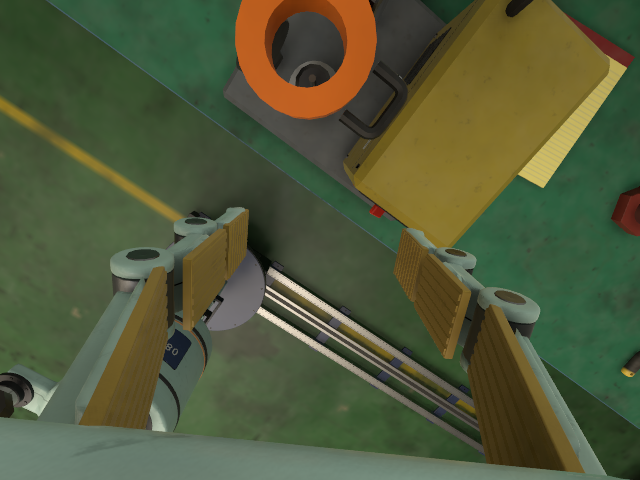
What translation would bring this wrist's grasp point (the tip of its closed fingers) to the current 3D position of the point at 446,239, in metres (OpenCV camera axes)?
(0.177, -0.008, 0.268)

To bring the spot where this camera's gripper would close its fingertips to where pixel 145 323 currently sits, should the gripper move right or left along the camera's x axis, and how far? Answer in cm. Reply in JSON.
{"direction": "left", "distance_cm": 4.8}

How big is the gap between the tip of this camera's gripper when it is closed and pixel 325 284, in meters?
1.59

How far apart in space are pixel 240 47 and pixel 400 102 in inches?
5.68

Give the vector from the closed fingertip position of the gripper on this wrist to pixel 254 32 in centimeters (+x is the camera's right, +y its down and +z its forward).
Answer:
(-5.5, -17.6, 6.8)

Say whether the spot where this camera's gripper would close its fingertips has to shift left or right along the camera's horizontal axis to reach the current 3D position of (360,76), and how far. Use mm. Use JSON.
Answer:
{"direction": "right", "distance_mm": 32}

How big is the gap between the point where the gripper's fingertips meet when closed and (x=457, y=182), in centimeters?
31.5

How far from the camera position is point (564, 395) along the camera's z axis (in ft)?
6.53

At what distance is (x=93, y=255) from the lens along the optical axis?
173.3 centimetres

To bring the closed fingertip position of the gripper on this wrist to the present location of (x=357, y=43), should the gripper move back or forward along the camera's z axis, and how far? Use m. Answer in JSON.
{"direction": "forward", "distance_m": 0.070}

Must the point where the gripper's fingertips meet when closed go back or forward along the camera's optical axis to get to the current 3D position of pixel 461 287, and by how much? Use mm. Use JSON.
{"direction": "back", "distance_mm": 68}

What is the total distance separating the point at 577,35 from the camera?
389 millimetres

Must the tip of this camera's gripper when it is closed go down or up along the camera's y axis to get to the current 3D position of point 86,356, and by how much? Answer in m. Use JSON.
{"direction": "down", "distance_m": 0.022}

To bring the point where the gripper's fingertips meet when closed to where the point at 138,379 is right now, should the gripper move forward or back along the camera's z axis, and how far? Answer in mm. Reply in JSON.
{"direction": "back", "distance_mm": 118}

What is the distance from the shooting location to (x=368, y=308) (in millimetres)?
1818

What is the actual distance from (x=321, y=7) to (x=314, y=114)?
0.09 meters

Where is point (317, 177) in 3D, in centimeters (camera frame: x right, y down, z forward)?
(-0.6, -14.4, 75.9)

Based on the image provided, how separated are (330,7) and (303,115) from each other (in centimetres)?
8.7

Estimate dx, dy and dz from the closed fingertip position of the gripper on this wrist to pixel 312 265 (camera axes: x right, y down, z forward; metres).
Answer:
(-0.042, 0.127, 1.542)

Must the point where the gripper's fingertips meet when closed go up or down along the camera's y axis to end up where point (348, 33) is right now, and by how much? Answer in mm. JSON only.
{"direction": "up", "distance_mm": 175}
